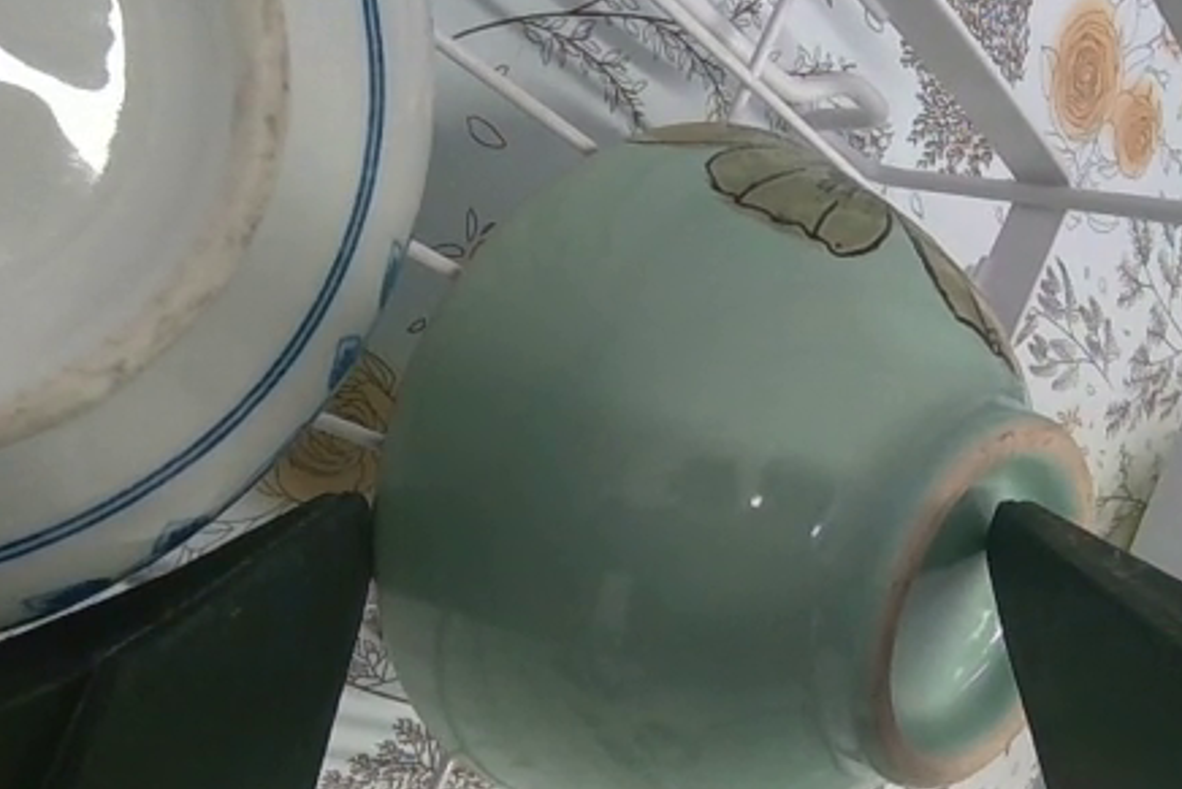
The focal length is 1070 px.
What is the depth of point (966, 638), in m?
0.137
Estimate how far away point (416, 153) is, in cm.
9.2
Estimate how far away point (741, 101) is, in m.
0.228
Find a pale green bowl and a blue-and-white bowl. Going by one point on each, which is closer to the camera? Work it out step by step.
Pale green bowl: pixel (684, 473), depth ≈ 11.8 cm
Blue-and-white bowl: pixel (88, 145), depth ≈ 6.5 cm
Compare the depths: 6.5 < 11.8
Answer: blue-and-white bowl
